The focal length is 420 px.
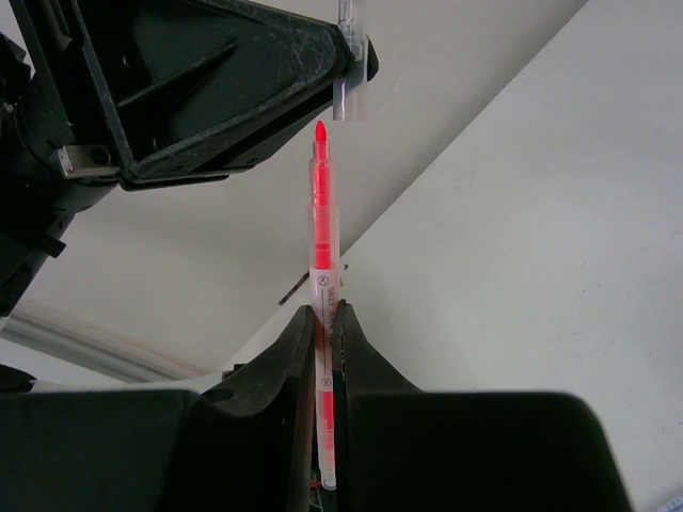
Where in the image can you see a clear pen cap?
(353, 75)

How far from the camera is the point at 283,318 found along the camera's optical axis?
0.708 metres

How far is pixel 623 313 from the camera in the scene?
12.75 inches

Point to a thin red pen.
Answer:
[321, 229]

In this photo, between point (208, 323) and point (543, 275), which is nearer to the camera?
point (543, 275)

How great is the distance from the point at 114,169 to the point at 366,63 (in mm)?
96

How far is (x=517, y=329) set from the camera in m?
0.385

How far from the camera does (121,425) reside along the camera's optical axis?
1.29 inches

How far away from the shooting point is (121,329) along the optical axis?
679mm

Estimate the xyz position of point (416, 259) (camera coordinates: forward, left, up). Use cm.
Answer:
(54.1, -9.4, -0.1)

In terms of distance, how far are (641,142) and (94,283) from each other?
0.706 meters

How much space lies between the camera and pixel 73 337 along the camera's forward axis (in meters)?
0.658

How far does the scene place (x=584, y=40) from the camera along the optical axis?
51.6cm

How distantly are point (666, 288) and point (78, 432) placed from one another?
0.382m

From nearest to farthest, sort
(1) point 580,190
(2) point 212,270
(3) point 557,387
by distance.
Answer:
(3) point 557,387 < (1) point 580,190 < (2) point 212,270

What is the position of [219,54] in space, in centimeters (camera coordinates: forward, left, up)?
(12.8, 3.8, 6.3)

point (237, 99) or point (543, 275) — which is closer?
point (237, 99)

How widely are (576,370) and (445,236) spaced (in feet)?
0.763

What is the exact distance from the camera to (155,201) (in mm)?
580
